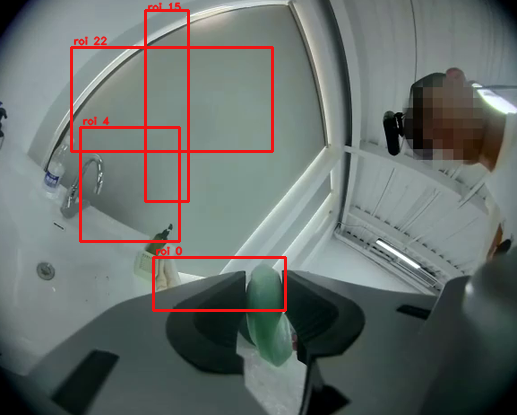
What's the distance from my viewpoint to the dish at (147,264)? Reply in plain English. The scene depth at the dish at (147,264) is 0.439 m.
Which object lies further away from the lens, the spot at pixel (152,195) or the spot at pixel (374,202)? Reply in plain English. Ranking the spot at pixel (152,195) and the spot at pixel (374,202) by depth, the farther comes out as the spot at pixel (374,202).
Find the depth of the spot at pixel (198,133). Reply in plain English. The camera sees the spot at pixel (198,133) at a depth of 0.654 m.
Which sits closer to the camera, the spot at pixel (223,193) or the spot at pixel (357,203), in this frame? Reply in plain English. Measured from the camera, the closer of the spot at pixel (223,193) and the spot at pixel (357,203) is the spot at pixel (223,193).
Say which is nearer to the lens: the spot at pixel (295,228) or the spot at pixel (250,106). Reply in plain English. Looking at the spot at pixel (295,228) and the spot at pixel (250,106), what sits nearer the lens is the spot at pixel (250,106).
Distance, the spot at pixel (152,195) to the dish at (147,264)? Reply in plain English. The segment joining the spot at pixel (152,195) and the dish at (147,264) has a length of 0.380 m.
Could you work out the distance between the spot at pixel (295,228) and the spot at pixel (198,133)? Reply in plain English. The distance from the spot at pixel (295,228) to the spot at pixel (198,133) is 1.668 m.
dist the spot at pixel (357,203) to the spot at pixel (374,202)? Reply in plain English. The distance of the spot at pixel (357,203) from the spot at pixel (374,202) is about 0.367 m.
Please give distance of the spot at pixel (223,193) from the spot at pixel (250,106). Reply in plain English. The distance of the spot at pixel (223,193) from the spot at pixel (250,106) is about 0.608 m.
